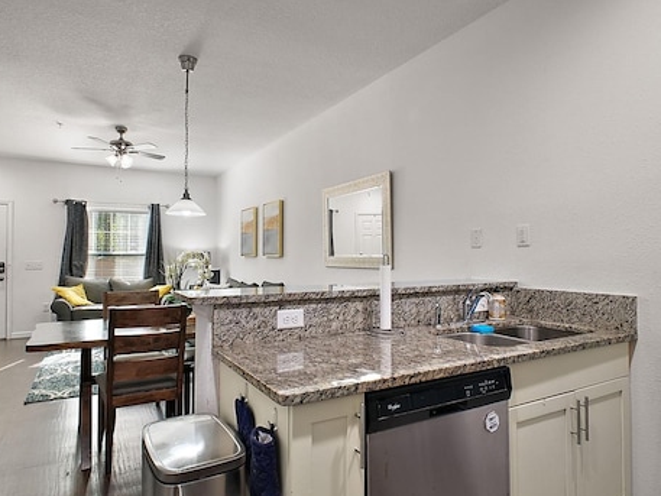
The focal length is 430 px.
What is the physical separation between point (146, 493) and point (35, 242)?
6.45 metres

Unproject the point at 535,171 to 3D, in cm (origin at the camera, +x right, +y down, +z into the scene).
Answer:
(112, -42, 239)

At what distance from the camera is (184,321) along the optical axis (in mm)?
2459

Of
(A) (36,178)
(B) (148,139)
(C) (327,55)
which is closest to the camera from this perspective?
(C) (327,55)

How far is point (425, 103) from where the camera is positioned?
10.2 ft

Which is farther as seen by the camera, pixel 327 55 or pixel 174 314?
pixel 327 55

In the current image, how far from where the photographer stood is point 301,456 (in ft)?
3.80

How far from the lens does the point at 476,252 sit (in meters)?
2.74

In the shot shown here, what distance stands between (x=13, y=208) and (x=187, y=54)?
493cm

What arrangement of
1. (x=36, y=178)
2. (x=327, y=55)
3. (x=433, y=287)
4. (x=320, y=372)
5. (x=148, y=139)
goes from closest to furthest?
(x=320, y=372) → (x=433, y=287) → (x=327, y=55) → (x=148, y=139) → (x=36, y=178)

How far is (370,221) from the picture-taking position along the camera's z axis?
3632 mm

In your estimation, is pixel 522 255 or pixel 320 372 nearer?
pixel 320 372

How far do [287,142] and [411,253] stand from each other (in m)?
2.55

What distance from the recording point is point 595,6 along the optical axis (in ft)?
6.98

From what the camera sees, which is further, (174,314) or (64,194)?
(64,194)

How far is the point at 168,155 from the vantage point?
611 centimetres

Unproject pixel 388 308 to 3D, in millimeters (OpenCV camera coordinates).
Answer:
(262, 276, 1981)

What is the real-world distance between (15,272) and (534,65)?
709cm

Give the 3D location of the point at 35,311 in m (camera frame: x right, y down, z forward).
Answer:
(-4.37, 0.94, 6.39)

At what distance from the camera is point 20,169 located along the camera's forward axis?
637cm

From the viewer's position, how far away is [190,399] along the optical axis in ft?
10.7

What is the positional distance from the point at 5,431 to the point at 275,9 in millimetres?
3302

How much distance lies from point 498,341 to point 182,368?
5.72 feet
